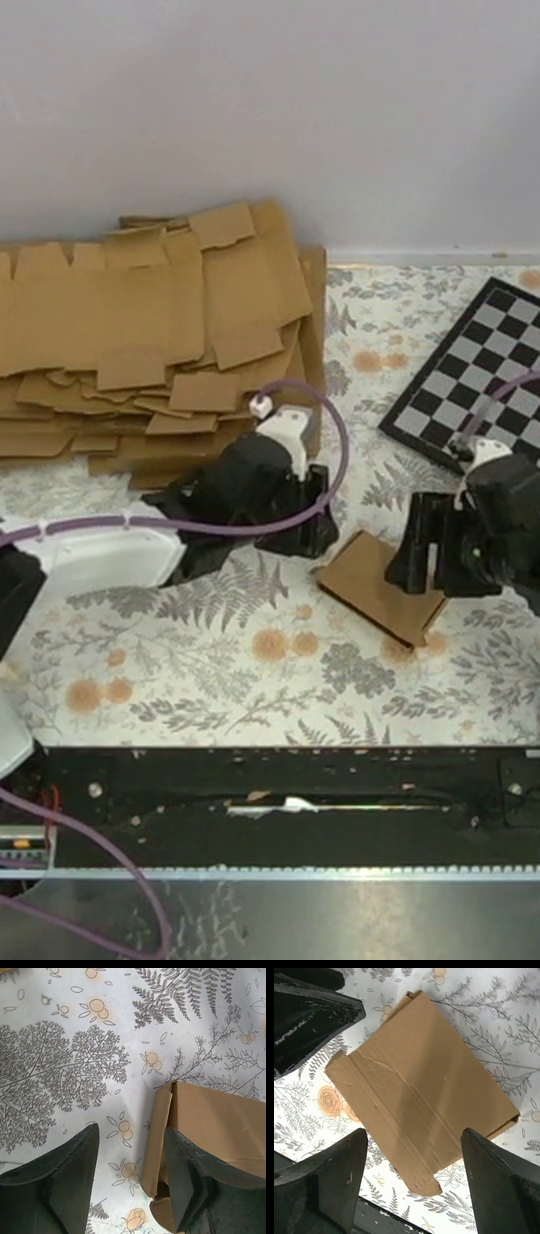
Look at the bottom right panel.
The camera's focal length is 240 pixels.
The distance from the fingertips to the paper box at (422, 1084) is 57 mm.
